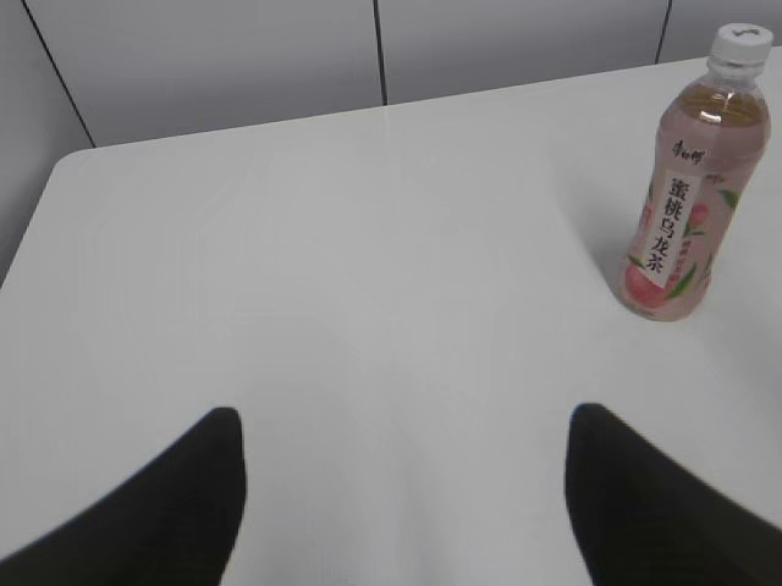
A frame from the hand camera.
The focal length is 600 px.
Q1. Length of the bottle located at column 715, row 127, in cm? A rough figure will do.
A1. Around 21 cm

Q2. The white cap located at column 742, row 43 is how far from the camera, in cm? A rough figure will do.
A2. Around 34 cm

